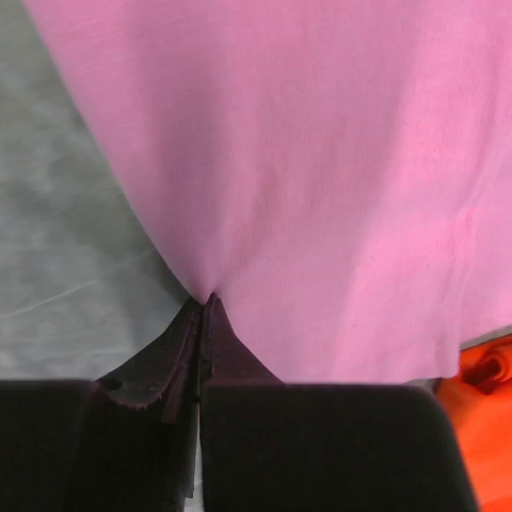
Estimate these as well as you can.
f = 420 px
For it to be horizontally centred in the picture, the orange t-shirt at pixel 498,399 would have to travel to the left.
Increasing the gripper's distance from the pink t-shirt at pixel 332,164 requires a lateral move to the left.
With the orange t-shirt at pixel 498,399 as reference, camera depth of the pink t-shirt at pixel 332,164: closer.
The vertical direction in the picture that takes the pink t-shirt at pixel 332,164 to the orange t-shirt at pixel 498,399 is down.
